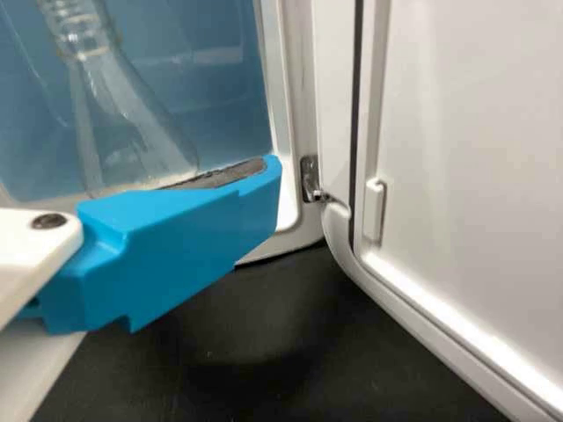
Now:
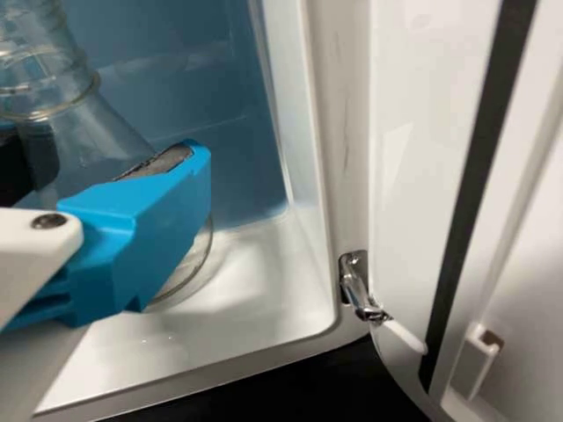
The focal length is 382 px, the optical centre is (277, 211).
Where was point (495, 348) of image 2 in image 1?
[382, 187]
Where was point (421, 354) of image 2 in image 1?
[348, 219]
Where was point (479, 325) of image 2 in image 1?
[374, 177]
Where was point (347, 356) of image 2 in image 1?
[308, 253]
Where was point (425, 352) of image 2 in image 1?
[350, 214]
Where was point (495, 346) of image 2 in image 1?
[381, 186]
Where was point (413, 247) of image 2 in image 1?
[339, 132]
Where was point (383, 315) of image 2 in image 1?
[327, 197]
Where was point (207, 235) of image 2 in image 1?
hidden
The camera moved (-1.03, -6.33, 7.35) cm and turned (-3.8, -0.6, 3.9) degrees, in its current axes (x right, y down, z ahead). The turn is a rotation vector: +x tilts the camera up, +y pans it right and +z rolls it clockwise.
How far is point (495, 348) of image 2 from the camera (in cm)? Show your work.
In image 1: (382, 187)
Lens distortion: small
Without the rotation = (382, 187) rotated by (3.8, 0.6, -3.9) degrees = (384, 154)
Shift in y = 154 - 348 = -194 px
Pixels from centre = 154 - 211 = -57 px
Depth = (focal length × move down - pixels from centre × move ahead) / shift = (382 × (-6.33) - (-57) × 7.35) / (-194) = (-2418.06 - (-418.95)) / (-194) = -1999.11 / (-194) = 10.3 cm
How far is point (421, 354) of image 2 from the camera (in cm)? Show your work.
In image 1: (348, 219)
Lens distortion: small
Without the rotation = (348, 219) rotated by (3.8, 0.6, -3.9) degrees = (352, 189)
Shift in y = 189 - 354 = -165 px
Pixels from centre = 189 - 211 = -22 px
Depth = (focal length × move down - pixels from centre × move ahead) / shift = (382 × (-6.33) - (-22) × 7.35) / (-165) = (-2418.06 - (-161.7)) / (-165) = -2256.36 / (-165) = 13.7 cm
